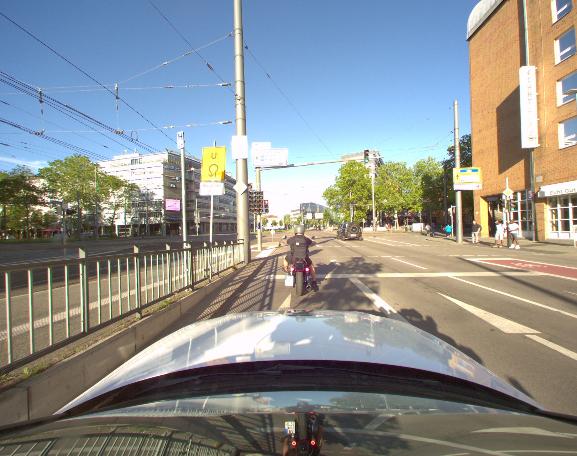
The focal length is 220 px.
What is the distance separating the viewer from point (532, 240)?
1551 centimetres

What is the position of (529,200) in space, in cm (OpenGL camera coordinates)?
(1873, 211, -1659)

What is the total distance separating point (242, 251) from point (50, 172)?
65.5 metres

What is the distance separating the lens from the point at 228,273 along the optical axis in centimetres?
620

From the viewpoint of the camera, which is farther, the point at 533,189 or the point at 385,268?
the point at 533,189

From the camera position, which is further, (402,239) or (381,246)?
(402,239)

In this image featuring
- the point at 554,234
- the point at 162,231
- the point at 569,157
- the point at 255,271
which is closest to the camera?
the point at 255,271

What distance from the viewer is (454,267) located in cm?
784

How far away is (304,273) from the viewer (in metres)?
4.71

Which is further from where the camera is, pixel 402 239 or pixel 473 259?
pixel 402 239

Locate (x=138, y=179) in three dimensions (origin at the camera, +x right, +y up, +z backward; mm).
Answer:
(-45597, 14499, -68214)

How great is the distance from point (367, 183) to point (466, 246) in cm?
4676

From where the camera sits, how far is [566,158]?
537 inches

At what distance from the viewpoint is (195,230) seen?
76523mm

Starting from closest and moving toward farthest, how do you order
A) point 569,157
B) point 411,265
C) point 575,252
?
point 411,265 < point 575,252 < point 569,157

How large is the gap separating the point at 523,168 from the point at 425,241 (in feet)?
28.5

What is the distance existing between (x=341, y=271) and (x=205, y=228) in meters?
78.2

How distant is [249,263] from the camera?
8781 millimetres

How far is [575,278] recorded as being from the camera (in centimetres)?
590

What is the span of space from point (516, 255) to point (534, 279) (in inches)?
257

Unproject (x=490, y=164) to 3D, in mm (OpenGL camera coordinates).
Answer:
(18101, 5653, -19231)

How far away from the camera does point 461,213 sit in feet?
217

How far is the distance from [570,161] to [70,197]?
7430 centimetres
